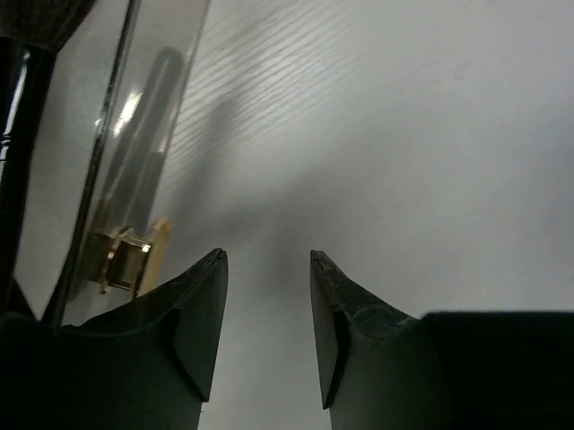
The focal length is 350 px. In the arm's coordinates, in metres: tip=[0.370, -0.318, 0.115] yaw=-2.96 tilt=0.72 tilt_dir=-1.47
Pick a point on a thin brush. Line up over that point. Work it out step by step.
Thin brush: pixel (37, 27)
Spot straight below the gripper: (264, 218)
Gap right in the picture ≈ -0.083 m
Gap up in the picture ≈ 0.089 m
Picture right, in the arm's axes = (cos(yaw), sin(yaw)) = (cos(-2.96), sin(-2.96)) = (-0.984, -0.181)
Picture up, in the arm's axes = (-sin(yaw), cos(yaw)) = (0.181, -0.984)
Move = gap right × picture right + gap up × picture up = -0.083 × (-0.984, -0.181) + 0.089 × (0.181, -0.984) = (0.098, -0.073) m
Goal = tip + move = (0.370, -0.318) + (0.098, -0.073) = (0.468, -0.391) m
Distance to move = √(0.098² + (-0.073)²) = 0.122 m
Already lined up (within 0.02 m)? 0.122 ≥ 0.02, so no
